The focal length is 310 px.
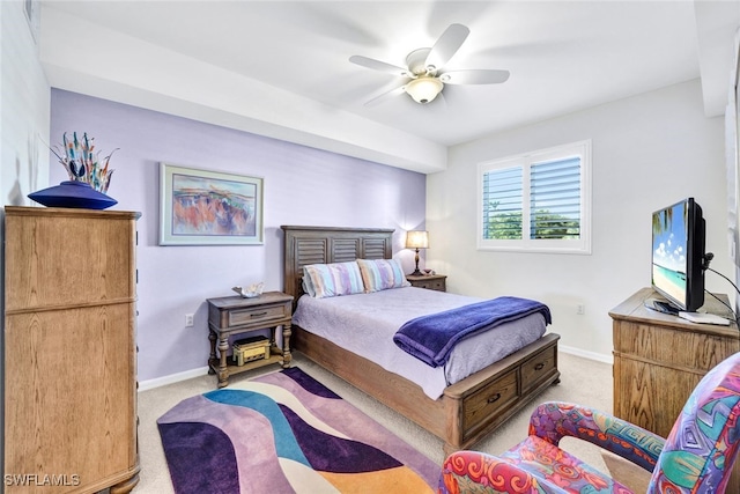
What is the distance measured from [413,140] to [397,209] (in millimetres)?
1039

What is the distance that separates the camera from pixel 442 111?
3521 mm

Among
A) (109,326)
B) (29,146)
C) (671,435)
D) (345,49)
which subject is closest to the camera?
(671,435)

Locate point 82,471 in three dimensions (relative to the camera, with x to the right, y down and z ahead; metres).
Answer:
(-1.38, 1.08, 1.49)

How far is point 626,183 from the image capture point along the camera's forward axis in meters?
3.21

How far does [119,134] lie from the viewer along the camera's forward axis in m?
2.61

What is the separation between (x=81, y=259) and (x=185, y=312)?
1567mm

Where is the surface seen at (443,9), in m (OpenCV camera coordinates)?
(0.47, -1.51, 1.98)

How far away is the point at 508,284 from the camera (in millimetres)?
4125

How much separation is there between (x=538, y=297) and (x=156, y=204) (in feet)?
14.0

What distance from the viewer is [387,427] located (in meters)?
2.19

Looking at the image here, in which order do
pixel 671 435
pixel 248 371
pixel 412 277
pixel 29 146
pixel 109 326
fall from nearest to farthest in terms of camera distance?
pixel 671 435, pixel 109 326, pixel 29 146, pixel 248 371, pixel 412 277

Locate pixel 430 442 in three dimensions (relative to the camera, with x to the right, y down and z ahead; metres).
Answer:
(0.40, 1.29, 2.04)

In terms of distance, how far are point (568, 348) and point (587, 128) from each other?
2.50 metres

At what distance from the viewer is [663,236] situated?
200cm

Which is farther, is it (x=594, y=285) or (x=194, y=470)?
(x=594, y=285)

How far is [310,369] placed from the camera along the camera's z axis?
3.10 metres

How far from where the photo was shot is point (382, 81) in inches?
114

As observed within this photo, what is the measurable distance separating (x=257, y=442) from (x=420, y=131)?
383cm

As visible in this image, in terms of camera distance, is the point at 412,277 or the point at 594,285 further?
the point at 412,277

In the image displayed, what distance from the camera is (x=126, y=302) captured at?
1.59 meters

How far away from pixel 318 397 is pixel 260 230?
1.80 metres
